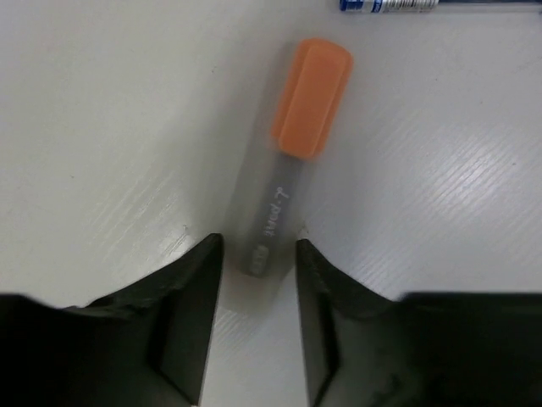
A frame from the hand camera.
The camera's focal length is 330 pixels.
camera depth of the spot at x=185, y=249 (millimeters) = 152
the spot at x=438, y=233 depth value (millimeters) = 154
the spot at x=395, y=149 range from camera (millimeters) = 146
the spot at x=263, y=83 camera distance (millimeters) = 139
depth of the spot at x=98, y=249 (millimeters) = 151
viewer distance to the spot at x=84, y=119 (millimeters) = 140
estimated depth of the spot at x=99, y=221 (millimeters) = 149
